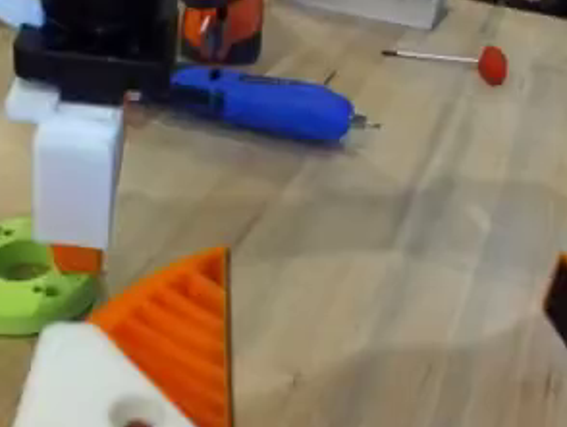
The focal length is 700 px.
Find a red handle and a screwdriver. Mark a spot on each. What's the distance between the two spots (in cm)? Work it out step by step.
Red handle: at (494, 66), depth ≈ 69.4 cm
Screwdriver: at (261, 101), depth ≈ 56.1 cm
Gap in the image plane ≈ 24.5 cm
Depth gap = 69.4 - 56.1 = 13.3 cm
Straight-line distance = √(gap in the image plane² + depth gap²) = √(24.5² + 13.3²) = 27.9 cm
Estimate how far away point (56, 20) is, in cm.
29.4
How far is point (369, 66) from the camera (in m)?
0.711
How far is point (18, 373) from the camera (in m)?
0.365
